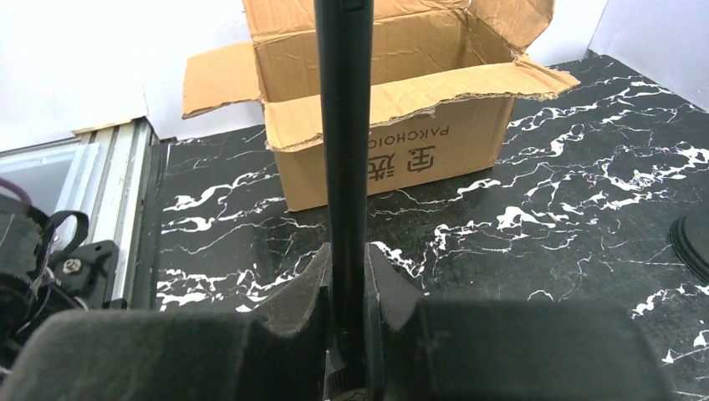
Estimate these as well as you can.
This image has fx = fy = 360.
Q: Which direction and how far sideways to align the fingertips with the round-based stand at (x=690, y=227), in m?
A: right: 0.326
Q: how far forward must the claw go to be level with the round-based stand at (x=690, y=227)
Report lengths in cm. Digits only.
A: 11.4
